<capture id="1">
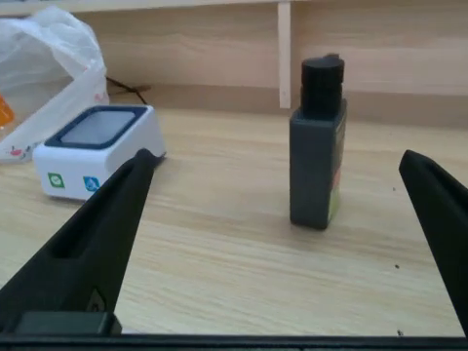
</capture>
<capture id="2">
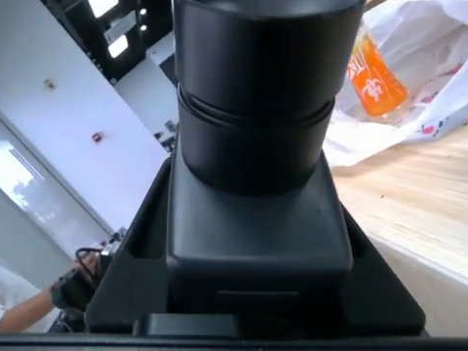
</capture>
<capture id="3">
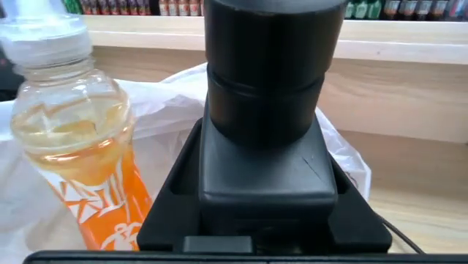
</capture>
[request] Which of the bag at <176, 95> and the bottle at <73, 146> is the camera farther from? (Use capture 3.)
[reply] The bag.
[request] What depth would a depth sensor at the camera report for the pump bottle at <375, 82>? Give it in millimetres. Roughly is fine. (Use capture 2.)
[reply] The depth is 542 mm.
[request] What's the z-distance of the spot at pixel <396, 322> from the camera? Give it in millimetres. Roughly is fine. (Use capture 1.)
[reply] About 206 mm from the camera.
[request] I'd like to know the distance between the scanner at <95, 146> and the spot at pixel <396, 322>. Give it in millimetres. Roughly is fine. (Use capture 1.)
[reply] That's roughly 302 mm.
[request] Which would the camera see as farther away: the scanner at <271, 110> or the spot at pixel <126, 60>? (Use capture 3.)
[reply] Probably the spot at pixel <126, 60>.
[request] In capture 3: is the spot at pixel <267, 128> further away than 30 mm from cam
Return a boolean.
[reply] True
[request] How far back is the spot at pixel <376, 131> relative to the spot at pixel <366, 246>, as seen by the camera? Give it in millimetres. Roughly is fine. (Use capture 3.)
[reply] That's about 348 mm.
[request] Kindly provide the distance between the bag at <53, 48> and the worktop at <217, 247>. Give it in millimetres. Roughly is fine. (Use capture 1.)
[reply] Roughly 418 mm.
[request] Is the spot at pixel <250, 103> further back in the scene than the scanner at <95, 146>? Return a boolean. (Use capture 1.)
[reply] True
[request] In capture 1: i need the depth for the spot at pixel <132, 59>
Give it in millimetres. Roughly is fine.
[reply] Roughly 713 mm from the viewpoint.
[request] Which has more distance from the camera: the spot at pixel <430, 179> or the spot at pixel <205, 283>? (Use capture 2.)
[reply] The spot at pixel <430, 179> is more distant.
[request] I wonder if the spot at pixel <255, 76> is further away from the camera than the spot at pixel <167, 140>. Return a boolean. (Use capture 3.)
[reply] False
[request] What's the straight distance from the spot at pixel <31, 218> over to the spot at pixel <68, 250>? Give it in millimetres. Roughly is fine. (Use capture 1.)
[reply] Roughly 317 mm in a straight line.
